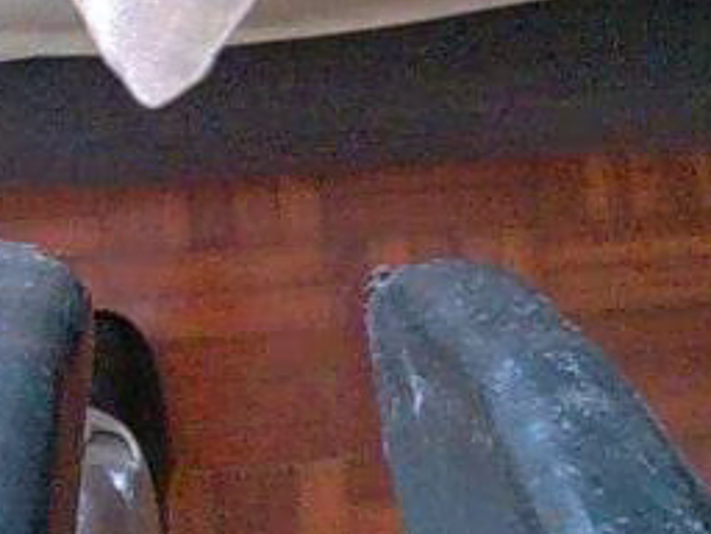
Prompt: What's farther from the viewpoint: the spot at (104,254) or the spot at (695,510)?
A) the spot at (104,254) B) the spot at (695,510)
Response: A

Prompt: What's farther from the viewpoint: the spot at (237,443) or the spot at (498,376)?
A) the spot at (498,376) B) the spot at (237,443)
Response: B

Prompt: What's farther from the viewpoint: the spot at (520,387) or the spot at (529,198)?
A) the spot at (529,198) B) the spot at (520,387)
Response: A

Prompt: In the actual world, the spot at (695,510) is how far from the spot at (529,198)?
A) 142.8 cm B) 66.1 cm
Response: B

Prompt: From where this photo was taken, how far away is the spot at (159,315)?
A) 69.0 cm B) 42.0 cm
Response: A

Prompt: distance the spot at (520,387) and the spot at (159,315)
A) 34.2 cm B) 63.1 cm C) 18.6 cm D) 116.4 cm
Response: B

